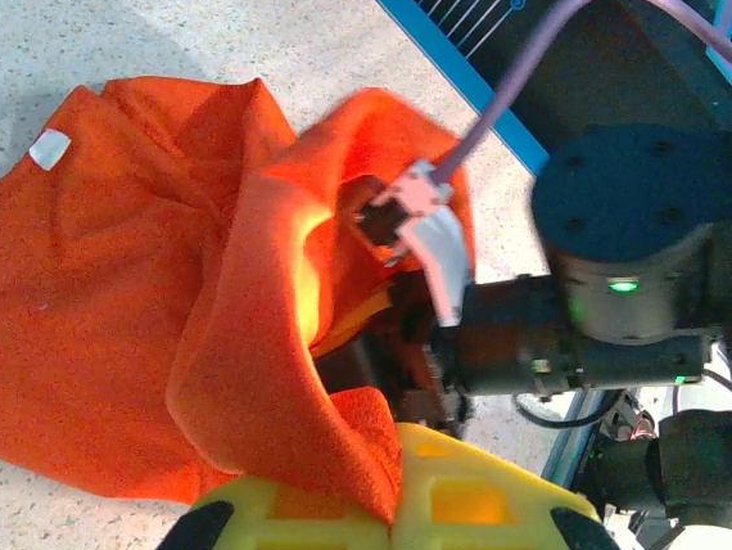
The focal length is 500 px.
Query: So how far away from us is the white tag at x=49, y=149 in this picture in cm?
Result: 33.0cm
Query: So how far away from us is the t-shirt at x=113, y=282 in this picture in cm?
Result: 31.8cm
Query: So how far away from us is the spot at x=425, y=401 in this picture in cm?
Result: 22.5cm
